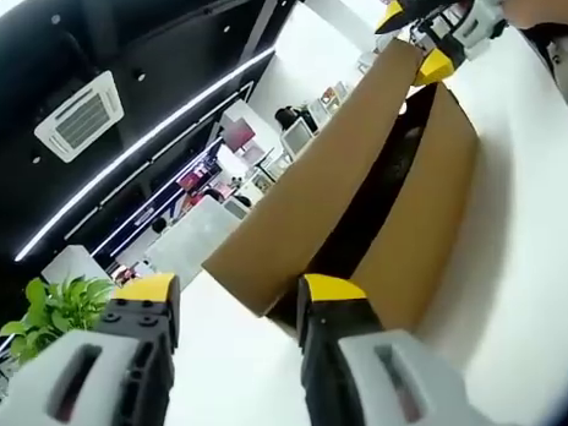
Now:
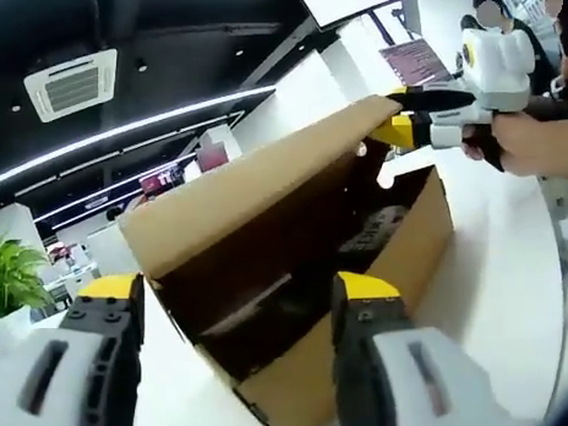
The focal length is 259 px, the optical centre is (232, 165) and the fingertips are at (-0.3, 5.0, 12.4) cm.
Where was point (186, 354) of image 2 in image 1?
[262, 326]
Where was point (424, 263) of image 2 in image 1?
[456, 177]
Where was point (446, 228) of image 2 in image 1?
[469, 136]
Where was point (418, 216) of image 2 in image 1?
[435, 133]
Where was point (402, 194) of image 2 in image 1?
[417, 115]
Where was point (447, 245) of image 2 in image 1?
[475, 152]
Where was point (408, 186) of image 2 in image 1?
[420, 107]
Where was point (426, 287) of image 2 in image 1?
[465, 199]
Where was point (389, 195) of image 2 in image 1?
[407, 120]
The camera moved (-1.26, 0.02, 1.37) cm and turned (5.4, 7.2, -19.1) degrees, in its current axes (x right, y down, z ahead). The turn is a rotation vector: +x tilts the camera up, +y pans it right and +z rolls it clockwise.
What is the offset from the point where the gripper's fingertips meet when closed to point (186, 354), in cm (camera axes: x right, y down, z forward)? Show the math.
Match in image 1: (262, 326)
Lens distortion: too large to triangulate
Depth: about 27.6 cm
Right of the camera: about -6.2 cm
Down from the camera: about 25.5 cm
From the fingertips = (right, down, depth) - fingertips = (-6.2, 25.5, 27.6) - (-0.3, 5.0, 12.4) = (-5.9, 20.5, 15.2) cm
If I closed now, would that point be between the fingertips? no
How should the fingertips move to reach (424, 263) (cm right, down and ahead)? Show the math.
Match in image 1: (456, 177)
Lens distortion: too large to triangulate
Depth: about 17.7 cm
Right of the camera: about 17.7 cm
Down from the camera: about 9.1 cm
From the fingertips = (right, down, depth) - fingertips = (17.7, 9.1, 17.7) - (-0.3, 5.0, 12.4) = (18.0, 4.1, 5.3) cm
If I closed now, would that point be between the fingertips? no
